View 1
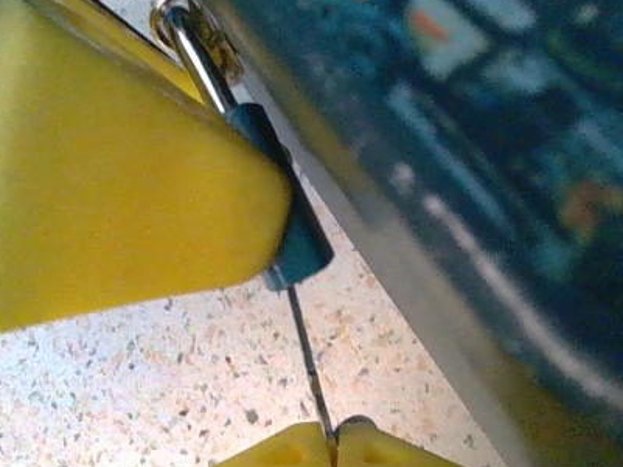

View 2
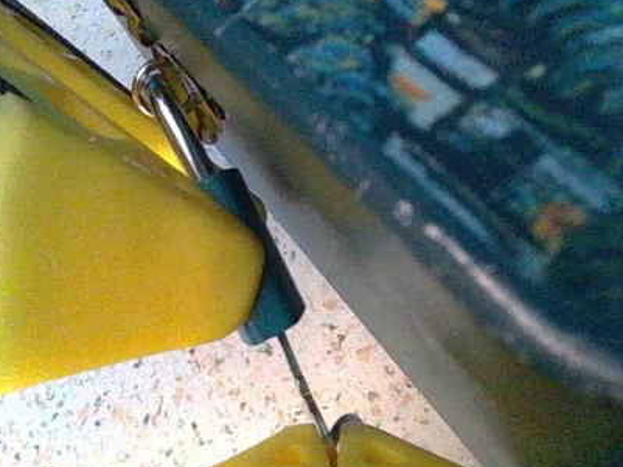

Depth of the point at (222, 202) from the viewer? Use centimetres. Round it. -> About 9 cm.
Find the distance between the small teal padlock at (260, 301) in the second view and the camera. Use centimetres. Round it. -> 9 cm from the camera.
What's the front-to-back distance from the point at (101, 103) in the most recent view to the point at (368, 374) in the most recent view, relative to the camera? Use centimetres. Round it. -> The point at (368, 374) in the most recent view is farther by 4 cm.
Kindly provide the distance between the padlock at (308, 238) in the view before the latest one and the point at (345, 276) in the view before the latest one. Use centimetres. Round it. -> Straight line: 7 cm.
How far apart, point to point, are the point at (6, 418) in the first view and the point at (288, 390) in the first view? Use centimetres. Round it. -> Roughly 11 cm.
